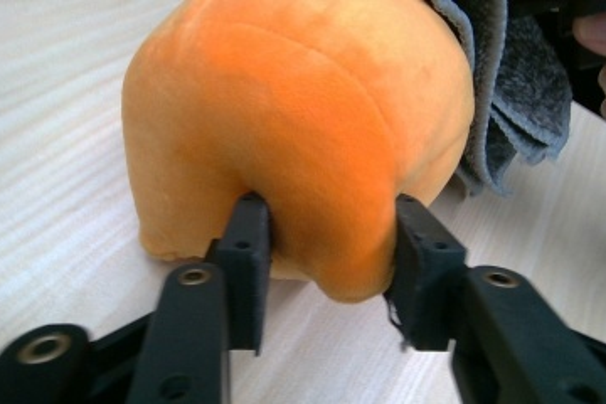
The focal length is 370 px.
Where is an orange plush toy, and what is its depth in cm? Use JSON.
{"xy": [298, 133], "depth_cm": 8.2}
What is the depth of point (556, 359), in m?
0.050
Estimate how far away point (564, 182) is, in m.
0.259
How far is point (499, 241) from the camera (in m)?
0.212
